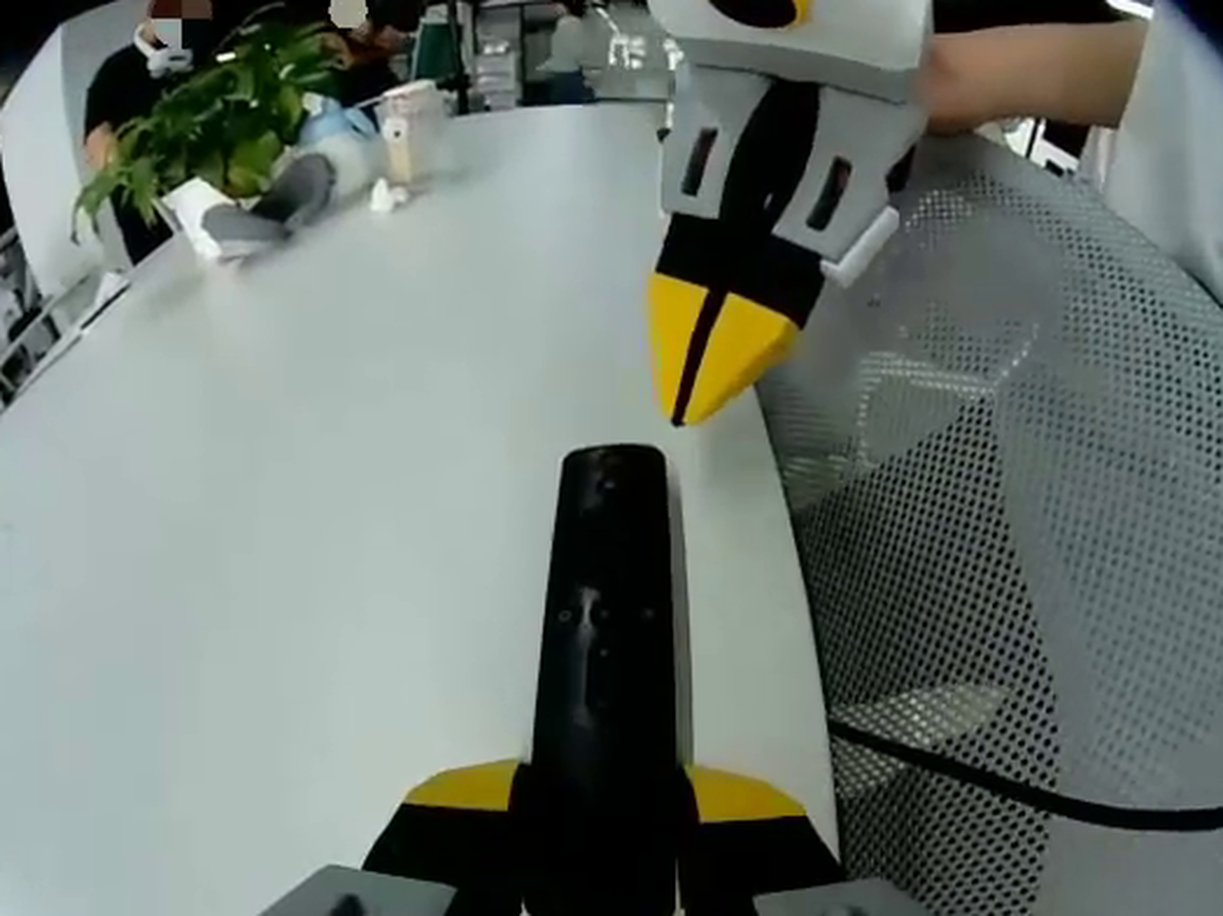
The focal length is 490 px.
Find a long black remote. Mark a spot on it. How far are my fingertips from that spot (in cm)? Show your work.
Where the fingertips would meet: at (597, 712), depth: about 12.4 cm
Long black remote: at (599, 781), depth: about 9.9 cm
Ahead = object depth - fingertip depth = 9.9 - 12.4 = -2.5 cm
Right of the fingertips: about 0.1 cm
Down from the fingertips: about 0.7 cm
Straight-line distance = sqrt(ahead^2 + right^2 + down^2) = sqrt((-2.5)^2 + 0.1^2 + 0.7^2) = 2.6 cm
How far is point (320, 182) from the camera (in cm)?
39.1
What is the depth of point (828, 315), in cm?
21.1
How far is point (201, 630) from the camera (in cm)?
13.9
